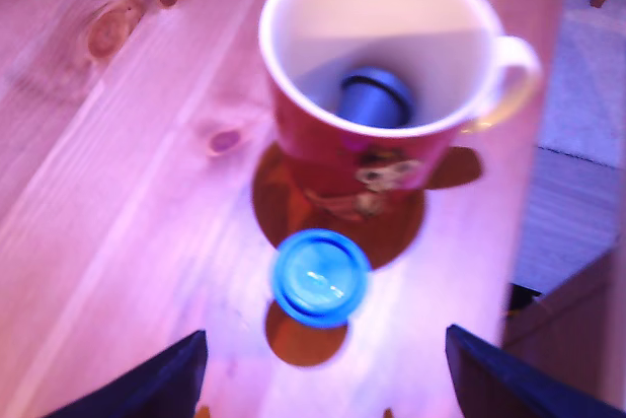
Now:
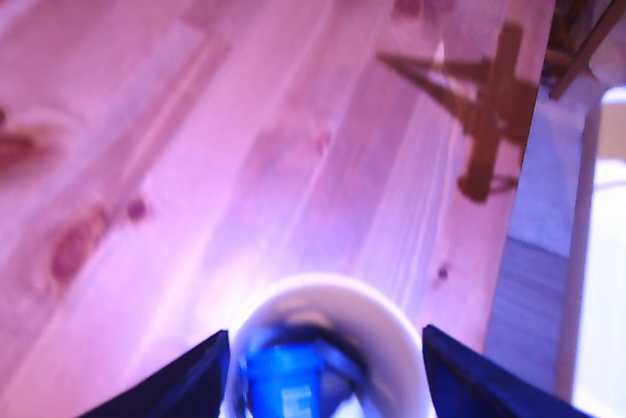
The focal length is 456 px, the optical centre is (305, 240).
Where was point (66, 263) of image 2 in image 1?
[104, 44]
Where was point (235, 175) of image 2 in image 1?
out of view
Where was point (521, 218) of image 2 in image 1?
[565, 129]
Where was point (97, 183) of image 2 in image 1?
out of view
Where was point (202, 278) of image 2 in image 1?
[240, 55]
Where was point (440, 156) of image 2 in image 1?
out of view
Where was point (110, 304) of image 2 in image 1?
[151, 78]
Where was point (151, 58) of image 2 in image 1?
out of view
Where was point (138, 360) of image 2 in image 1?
[183, 125]
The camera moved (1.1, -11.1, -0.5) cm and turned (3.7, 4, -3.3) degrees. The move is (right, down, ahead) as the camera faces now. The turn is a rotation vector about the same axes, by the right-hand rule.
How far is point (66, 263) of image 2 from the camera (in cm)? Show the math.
In image 1: (104, 44)
Lens distortion: small
Corrected for the turn = (104, 44) rotated by (-3.7, -4, 3.3) degrees = (82, 60)
Parallax in y = 60 - 263 = -203 px
Pixels from centre = 60 - 240 = -180 px
Depth = (focal length * move down - pixels from centre * move ahead) / parallax = (456 * (-11.1) - (-180) * (-0.5)) / (-203) = (-5061.6 - 90) / (-203) = -5151.6 / (-203) = 25.4 cm
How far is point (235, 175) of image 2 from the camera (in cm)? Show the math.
In image 1: out of view, so can't triangulate
Estimated depth: about 29.5 cm
